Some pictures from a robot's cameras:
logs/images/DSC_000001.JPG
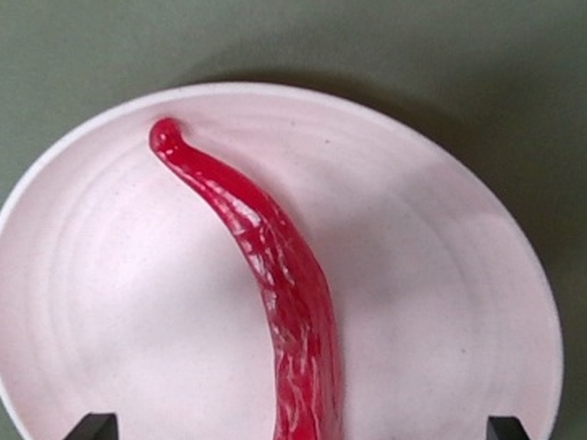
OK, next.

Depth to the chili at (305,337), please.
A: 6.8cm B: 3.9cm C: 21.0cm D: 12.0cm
C
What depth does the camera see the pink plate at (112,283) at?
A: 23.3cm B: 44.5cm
A
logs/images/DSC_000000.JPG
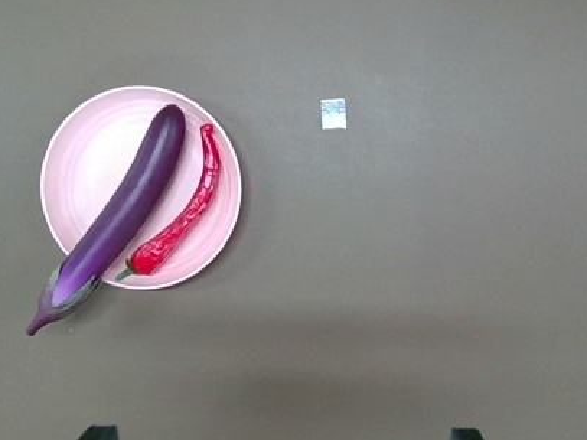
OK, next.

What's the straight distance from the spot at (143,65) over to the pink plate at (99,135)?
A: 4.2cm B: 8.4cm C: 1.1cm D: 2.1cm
B
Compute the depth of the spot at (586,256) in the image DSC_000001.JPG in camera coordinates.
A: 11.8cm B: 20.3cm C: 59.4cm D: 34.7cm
B
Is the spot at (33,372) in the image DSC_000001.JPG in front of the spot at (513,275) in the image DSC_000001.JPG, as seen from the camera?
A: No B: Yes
A
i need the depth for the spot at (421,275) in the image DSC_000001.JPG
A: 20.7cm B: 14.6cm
A
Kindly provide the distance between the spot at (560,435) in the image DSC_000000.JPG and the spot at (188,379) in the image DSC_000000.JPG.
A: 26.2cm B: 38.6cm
B
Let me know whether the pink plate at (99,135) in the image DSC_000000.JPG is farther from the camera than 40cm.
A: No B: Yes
B
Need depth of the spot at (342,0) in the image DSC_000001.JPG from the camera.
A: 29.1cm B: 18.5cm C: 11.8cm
B
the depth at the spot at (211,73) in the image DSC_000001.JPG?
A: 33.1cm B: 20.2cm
B
